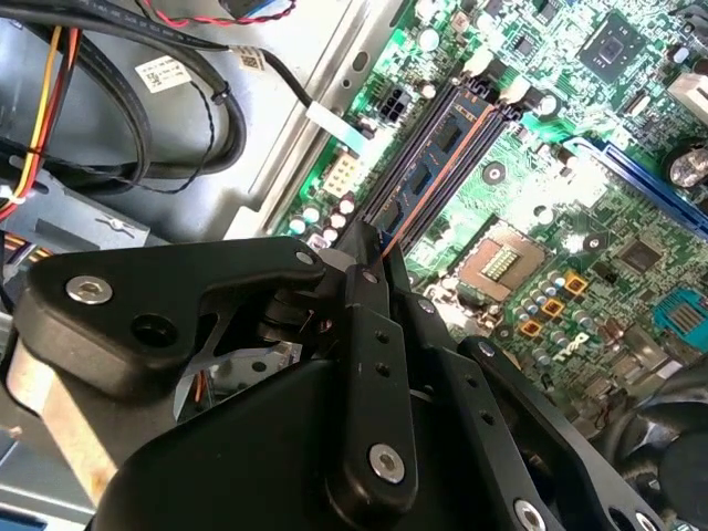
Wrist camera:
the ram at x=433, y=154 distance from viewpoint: 8 inches
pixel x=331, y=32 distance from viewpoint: 8 inches
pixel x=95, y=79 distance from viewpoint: 7 inches
